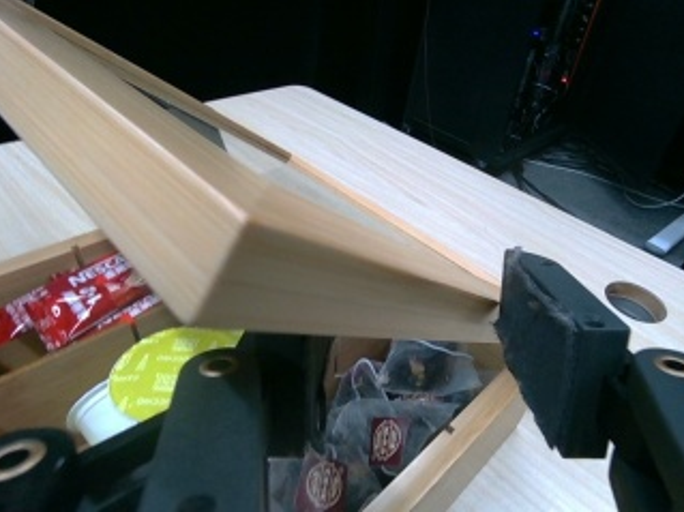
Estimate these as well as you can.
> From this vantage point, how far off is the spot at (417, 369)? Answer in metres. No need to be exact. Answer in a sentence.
The spot at (417, 369) sits 0.23 m from the camera.
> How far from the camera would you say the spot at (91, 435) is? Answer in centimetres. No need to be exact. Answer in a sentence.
The camera is separated from the spot at (91, 435) by 21 cm.
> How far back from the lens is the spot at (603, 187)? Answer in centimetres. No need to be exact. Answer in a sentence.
In this image, the depth of the spot at (603, 187) is roughly 190 cm.
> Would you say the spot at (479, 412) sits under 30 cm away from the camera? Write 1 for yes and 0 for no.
1
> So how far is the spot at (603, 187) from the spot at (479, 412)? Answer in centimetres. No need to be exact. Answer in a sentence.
A straight line from the spot at (603, 187) to the spot at (479, 412) would be 203 cm long.
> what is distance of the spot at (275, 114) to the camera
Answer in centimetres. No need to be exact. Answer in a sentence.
Looking through the camera, the spot at (275, 114) is about 62 cm away.
